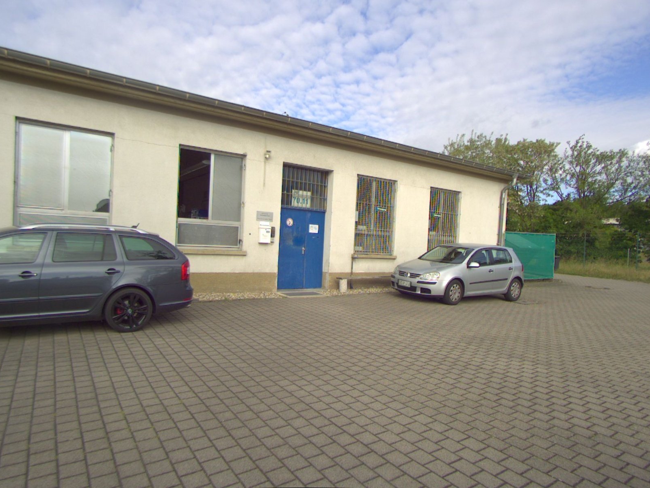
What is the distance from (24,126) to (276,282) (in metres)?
6.26

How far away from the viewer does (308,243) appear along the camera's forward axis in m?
11.2

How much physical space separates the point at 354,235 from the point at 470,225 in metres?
5.46

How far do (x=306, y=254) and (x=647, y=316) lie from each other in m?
8.30

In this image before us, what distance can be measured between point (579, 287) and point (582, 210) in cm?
2529

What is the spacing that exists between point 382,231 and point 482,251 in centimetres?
293

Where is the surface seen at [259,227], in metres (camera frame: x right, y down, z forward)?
(-1.61, -0.38, 9.81)

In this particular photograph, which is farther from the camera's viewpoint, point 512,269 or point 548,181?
point 548,181

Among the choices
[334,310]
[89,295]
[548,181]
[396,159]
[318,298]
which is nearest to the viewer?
[89,295]

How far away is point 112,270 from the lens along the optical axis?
18.3 ft

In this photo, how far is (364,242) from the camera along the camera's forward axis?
12.0 m

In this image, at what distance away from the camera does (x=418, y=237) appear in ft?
43.5

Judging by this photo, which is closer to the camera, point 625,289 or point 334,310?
point 334,310

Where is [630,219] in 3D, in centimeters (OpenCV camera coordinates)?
(2777, -215, 3772)

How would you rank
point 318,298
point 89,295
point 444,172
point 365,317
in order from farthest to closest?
point 444,172 → point 318,298 → point 365,317 → point 89,295

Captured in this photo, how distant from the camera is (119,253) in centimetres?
561

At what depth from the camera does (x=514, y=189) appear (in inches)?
1691

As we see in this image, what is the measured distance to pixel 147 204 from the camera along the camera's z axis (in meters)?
8.34

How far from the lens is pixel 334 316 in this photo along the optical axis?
24.4 feet

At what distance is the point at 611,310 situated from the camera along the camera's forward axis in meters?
10.2

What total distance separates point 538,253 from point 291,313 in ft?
44.5

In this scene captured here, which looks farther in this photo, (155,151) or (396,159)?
(396,159)

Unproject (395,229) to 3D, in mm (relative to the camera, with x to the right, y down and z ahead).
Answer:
(2186, -431, 12646)
